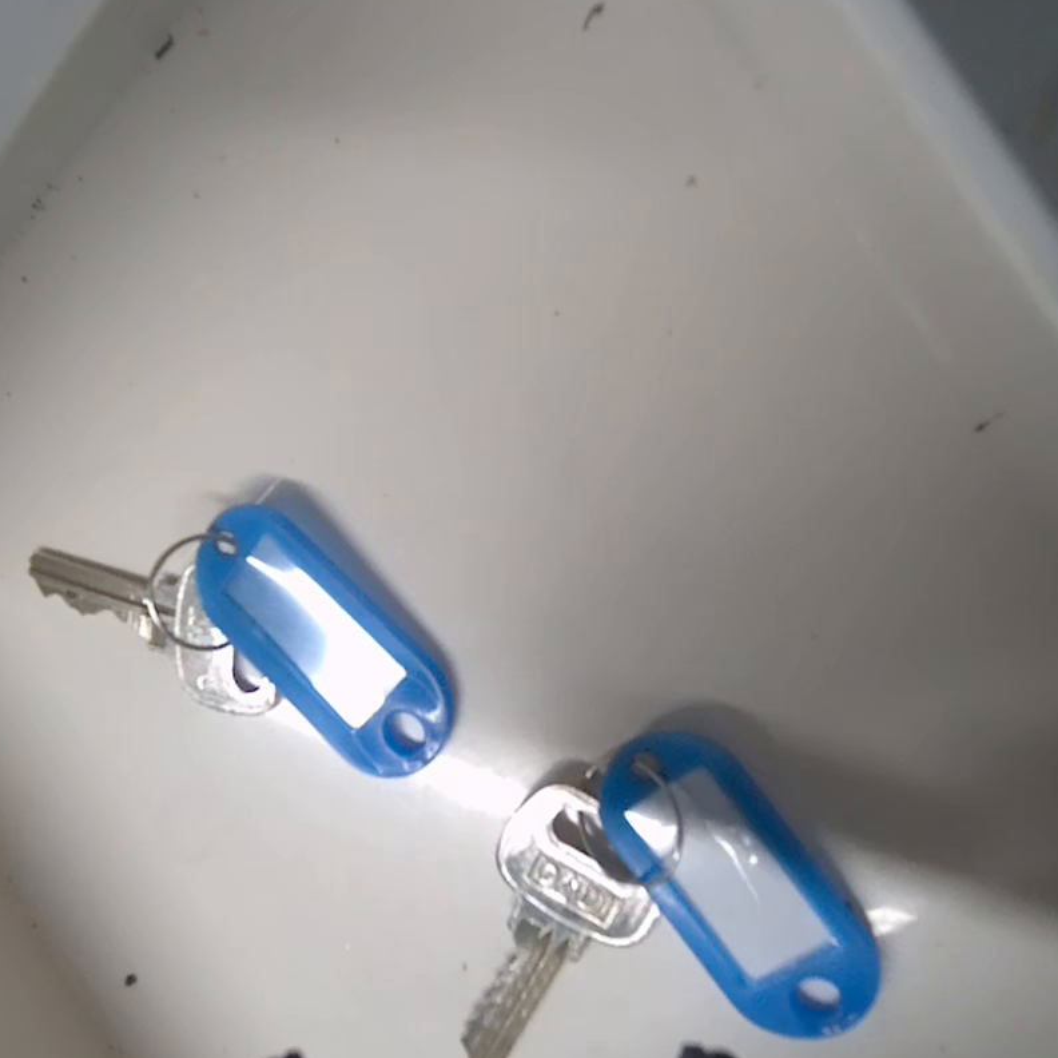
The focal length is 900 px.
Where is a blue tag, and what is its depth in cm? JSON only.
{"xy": [302, 621], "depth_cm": 14.1}
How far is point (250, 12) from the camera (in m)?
0.130
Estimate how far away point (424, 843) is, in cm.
14.8
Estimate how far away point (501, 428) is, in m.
0.130
